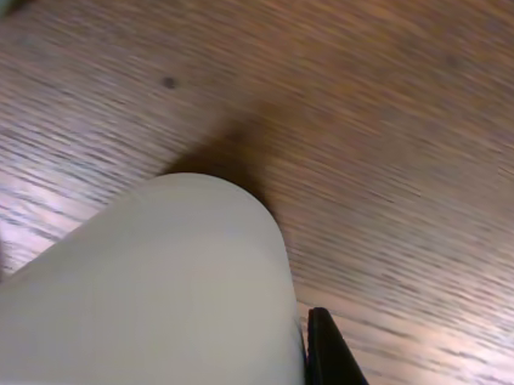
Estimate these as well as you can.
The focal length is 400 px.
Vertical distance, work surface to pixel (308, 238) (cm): 0.0
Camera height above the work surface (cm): 11.1
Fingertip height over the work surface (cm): 3.8
